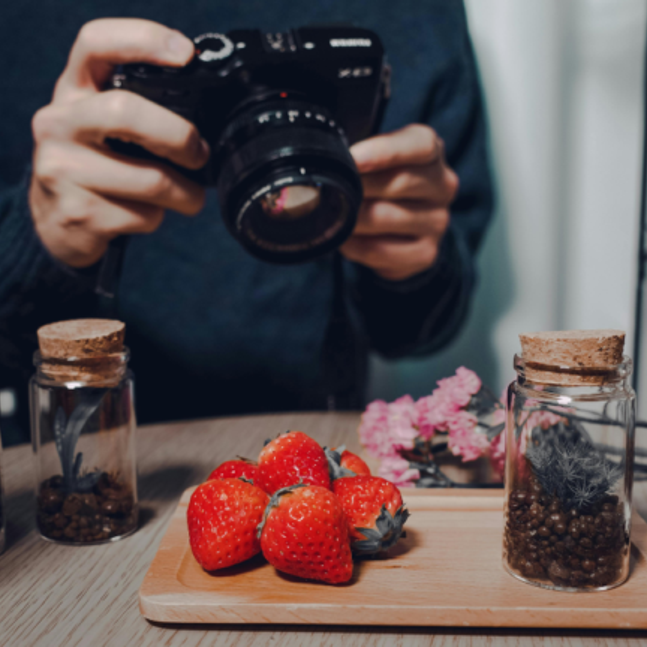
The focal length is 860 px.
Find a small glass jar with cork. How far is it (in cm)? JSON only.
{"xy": [569, 462], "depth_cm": 27.5}
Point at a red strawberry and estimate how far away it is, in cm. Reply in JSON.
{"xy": [307, 533], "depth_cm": 26.8}
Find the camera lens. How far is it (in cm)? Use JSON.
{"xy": [286, 180], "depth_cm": 33.2}
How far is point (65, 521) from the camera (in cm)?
32.5
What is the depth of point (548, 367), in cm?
27.4
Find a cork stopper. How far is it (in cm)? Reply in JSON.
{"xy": [572, 357], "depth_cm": 27.0}
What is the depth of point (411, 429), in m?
0.377
